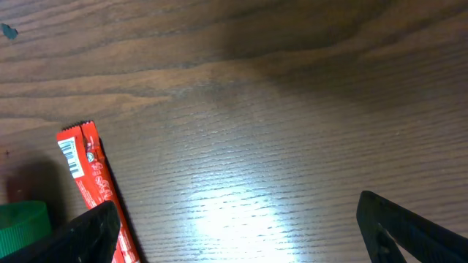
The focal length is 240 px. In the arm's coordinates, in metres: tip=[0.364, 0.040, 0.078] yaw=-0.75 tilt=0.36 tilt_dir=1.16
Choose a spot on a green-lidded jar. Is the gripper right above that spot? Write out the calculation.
Green-lidded jar: pixel (25, 223)
Going straight down, the gripper lands at: (247, 166)
Gap right in the picture ≈ -0.164 m
Gap up in the picture ≈ -0.042 m
Picture right, in the arm's axes = (cos(yaw), sin(yaw)) = (cos(-0.75), sin(-0.75)) = (0.732, -0.682)
Picture up, in the arm's axes = (-sin(yaw), cos(yaw)) = (0.682, 0.732)
Move = gap right · picture right + gap up · picture up = -0.164 · (0.732, -0.682) + (-0.042) · (0.682, 0.732) = (-0.149, 0.081) m
Target = tip + move = (0.364, 0.040) + (-0.149, 0.081) = (0.215, 0.121) m
Length of the move = √((-0.149)² + 0.081²) = 0.170 m
Lined up (within 0.02 m)? 0.170 ≥ 0.02, so no
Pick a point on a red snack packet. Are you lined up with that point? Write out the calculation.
Red snack packet: pixel (78, 139)
Going straight down, the gripper lands at: (247, 166)
Gap right in the picture ≈ -0.139 m
Gap up in the picture ≈ 0.020 m
Picture right, in the arm's axes = (cos(yaw), sin(yaw)) = (cos(-0.75), sin(-0.75)) = (0.732, -0.682)
Picture up, in the arm's axes = (-sin(yaw), cos(yaw)) = (0.682, 0.732)
Move = gap right · picture right + gap up · picture up = -0.139 · (0.732, -0.682) + 0.020 · (0.682, 0.732) = (-0.088, 0.109) m
Target = tip + move = (0.364, 0.040) + (-0.088, 0.109) = (0.276, 0.149) m
Length of the move = √((-0.088)² + 0.109²) = 0.140 m
Lined up (within 0.02 m)? 0.140 ≥ 0.02, so no
